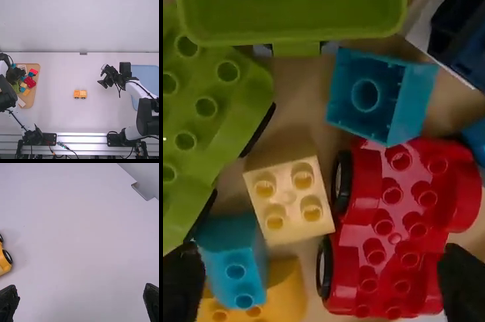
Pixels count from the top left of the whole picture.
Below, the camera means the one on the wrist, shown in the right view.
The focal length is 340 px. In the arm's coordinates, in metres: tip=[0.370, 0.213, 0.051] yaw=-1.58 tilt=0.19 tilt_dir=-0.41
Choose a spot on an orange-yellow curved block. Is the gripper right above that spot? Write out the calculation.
Orange-yellow curved block: at (278, 297)
Where the gripper would land: (309, 184)
Offset right in the image ≈ -0.015 m
Offset up in the image ≈ -0.065 m
Image right, in the arm's axes = (cos(yaw), sin(yaw)) = (cos(-1.58), sin(-1.58)) = (-0.009, -1.000)
Image up, in the arm's axes = (-sin(yaw), cos(yaw)) = (1.000, -0.009)
Move = offset right × image right + offset up × image up = -0.015 × (-0.009, -1.000) + (-0.065) × (1.000, -0.009) = (-0.065, 0.016) m
Target = tip + move = (0.370, 0.213) + (-0.065, 0.016) = (0.305, 0.229) m
Distance to move = √((-0.065)² + 0.016²) = 0.067 m
Lined up (within 0.02 m)? 0.067 ≥ 0.02, so no
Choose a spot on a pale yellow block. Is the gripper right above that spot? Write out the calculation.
Pale yellow block: at (291, 217)
Where the gripper would land: (309, 184)
Offset right in the image ≈ -0.008 m
Offset up in the image ≈ -0.016 m
Image right, in the arm's axes = (cos(yaw), sin(yaw)) = (cos(-1.58), sin(-1.58)) = (-0.009, -1.000)
Image up, in the arm's axes = (-sin(yaw), cos(yaw)) = (1.000, -0.009)
Move = offset right × image right + offset up × image up = -0.008 × (-0.009, -1.000) + (-0.016) × (1.000, -0.009) = (-0.016, 0.008) m
Target = tip + move = (0.370, 0.213) + (-0.016, 0.008) = (0.354, 0.221) m
Distance to move = √((-0.016)² + 0.008²) = 0.018 m
Lined up (within 0.02 m)? 0.018 < 0.02, so yes
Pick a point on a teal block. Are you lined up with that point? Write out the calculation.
Teal block: at (233, 266)
Where the gripper would land: (309, 184)
Offset right in the image ≈ -0.034 m
Offset up in the image ≈ -0.034 m
Image right, in the arm's axes = (cos(yaw), sin(yaw)) = (cos(-1.58), sin(-1.58)) = (-0.009, -1.000)
Image up, in the arm's axes = (-sin(yaw), cos(yaw)) = (1.000, -0.009)
Move = offset right × image right + offset up × image up = -0.034 × (-0.009, -1.000) + (-0.034) × (1.000, -0.009) = (-0.034, 0.034) m
Target = tip + move = (0.370, 0.213) + (-0.034, 0.034) = (0.336, 0.247) m
Distance to move = √((-0.034)² + 0.034²) = 0.048 m
Lined up (within 0.02 m)? 0.048 ≥ 0.02, so no
